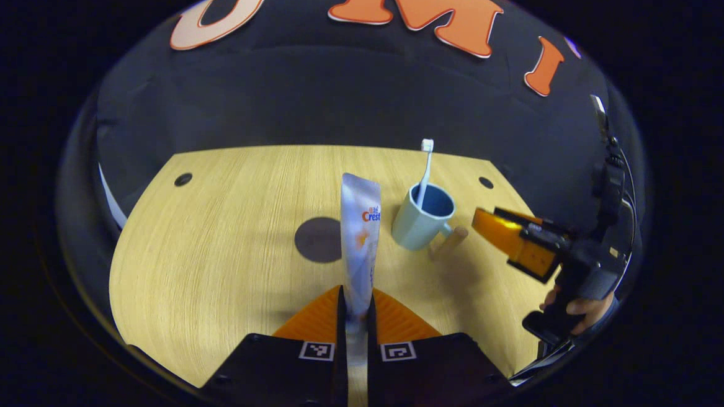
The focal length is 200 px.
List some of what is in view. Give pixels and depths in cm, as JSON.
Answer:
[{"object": "toothpaste tube", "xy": [360, 237], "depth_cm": 10.5}, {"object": "dark round coaster", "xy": [317, 239], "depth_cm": 30.9}, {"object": "white toothbrush", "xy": [424, 184], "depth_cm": 29.1}, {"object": "wooden desktop", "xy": [218, 244], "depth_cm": 26.2}, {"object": "pale blue cup", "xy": [422, 219], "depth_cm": 27.1}]

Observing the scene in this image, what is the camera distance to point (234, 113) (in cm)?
36.8

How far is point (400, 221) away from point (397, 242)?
0.156ft

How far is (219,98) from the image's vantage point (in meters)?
0.32

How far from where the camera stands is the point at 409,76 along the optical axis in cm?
37.2

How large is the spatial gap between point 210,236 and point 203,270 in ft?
0.24

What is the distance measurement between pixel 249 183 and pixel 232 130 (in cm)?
20.2

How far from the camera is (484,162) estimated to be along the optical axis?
2.191ft

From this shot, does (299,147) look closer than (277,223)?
No

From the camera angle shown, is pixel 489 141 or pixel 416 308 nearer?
pixel 416 308

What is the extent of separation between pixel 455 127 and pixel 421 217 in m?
0.44

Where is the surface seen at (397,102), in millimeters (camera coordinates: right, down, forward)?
(92, -292, 439)

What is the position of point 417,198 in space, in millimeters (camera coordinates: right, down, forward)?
(88, -8, 304)

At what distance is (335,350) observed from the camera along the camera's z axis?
0.06 m

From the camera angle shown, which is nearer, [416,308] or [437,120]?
[416,308]

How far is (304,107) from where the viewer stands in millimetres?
419

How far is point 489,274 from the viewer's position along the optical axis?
0.996 feet

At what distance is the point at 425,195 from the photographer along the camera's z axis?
325mm
